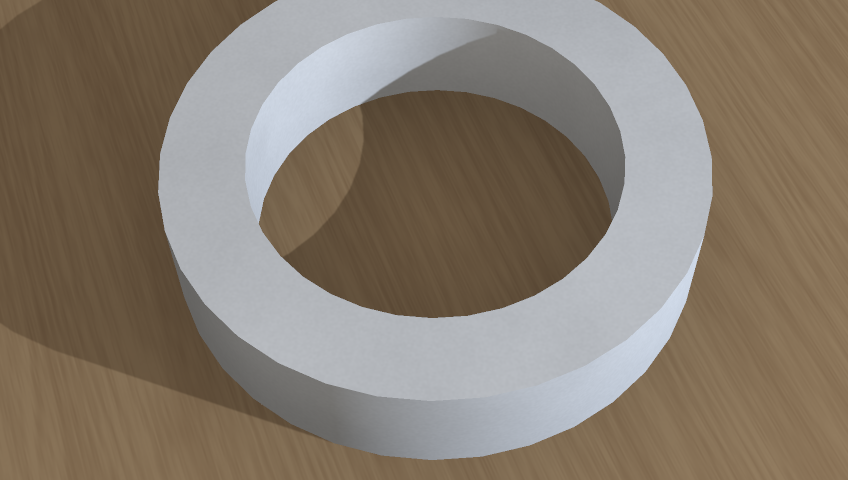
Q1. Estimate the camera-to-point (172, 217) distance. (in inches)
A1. Somewhere near 10.5 inches.

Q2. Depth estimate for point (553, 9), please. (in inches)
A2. It's 11.6 inches away.

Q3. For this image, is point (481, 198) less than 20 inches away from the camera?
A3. Yes

